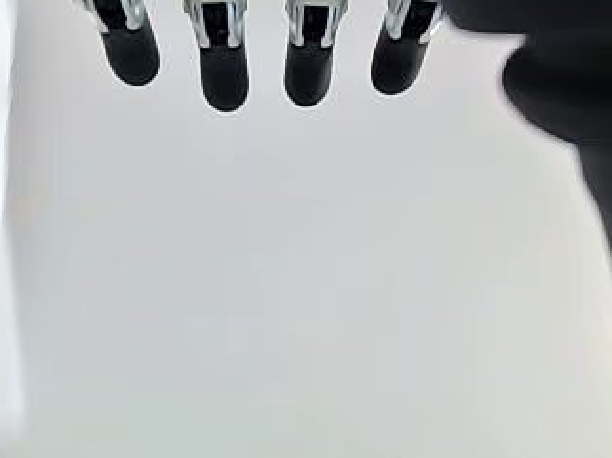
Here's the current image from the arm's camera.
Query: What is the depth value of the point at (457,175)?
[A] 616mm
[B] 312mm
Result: A
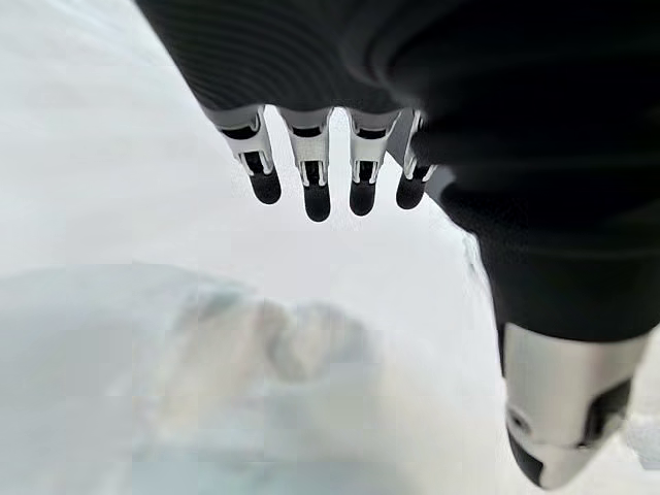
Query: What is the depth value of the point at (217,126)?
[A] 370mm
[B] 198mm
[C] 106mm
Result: C
